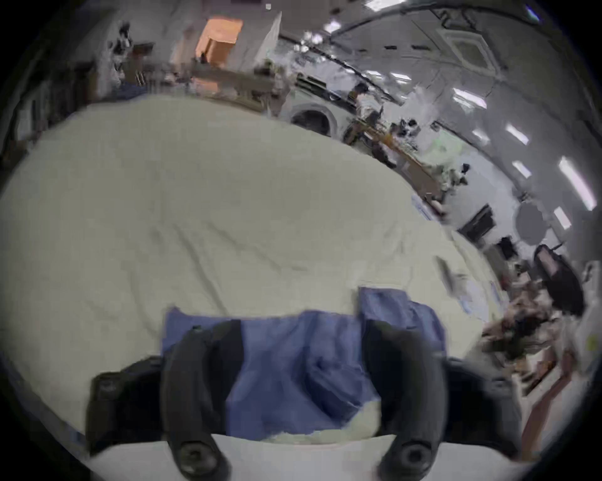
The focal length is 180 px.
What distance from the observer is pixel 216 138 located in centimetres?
43.4

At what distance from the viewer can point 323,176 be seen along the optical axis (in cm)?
52.7

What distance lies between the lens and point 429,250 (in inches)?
20.59

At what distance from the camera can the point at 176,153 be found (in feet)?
1.040

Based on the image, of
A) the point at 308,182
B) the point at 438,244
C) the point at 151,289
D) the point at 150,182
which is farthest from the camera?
the point at 438,244

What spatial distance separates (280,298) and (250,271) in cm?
5.5

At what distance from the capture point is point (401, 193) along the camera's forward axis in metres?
0.822

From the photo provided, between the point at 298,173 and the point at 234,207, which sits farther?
the point at 298,173

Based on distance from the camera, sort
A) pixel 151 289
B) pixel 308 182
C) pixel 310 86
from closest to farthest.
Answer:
1. pixel 151 289
2. pixel 308 182
3. pixel 310 86

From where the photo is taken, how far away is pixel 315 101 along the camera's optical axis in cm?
111.0

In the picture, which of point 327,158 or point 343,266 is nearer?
point 343,266

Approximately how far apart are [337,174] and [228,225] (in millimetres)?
455

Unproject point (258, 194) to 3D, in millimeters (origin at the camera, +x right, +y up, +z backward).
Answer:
(-84, 92, -342)

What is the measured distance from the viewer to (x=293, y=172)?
0.463 m

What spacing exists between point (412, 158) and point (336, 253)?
1.877 m

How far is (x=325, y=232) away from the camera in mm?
350

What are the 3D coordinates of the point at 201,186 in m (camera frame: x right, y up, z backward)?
(-0.186, 0.103, -0.292)

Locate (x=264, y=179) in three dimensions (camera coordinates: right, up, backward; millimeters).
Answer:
(-83, 141, -385)

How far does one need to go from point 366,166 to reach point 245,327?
0.928 m

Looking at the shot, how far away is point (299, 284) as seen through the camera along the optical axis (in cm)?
25.2

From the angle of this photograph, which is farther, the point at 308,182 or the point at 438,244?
the point at 438,244

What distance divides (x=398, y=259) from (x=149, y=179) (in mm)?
570

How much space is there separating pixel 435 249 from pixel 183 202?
772 mm
